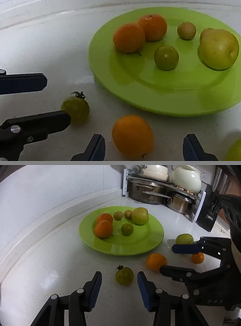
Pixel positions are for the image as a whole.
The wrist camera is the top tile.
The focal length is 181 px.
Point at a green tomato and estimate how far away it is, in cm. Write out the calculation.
Location: (75, 109)
Endpoints: (68, 96), (86, 122)
Size in pixels = √((86 − 68)² + (122 − 96)²) = 32 px
Real size ≈ 2.9 cm
Distance from the camera = focal length × real size ÷ size in pixels = 181 × 2.9 ÷ 32 = 16.4 cm
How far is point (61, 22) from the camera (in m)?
0.312
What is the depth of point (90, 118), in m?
0.173
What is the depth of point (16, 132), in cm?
8.8
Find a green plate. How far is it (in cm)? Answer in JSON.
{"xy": [170, 98], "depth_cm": 17.2}
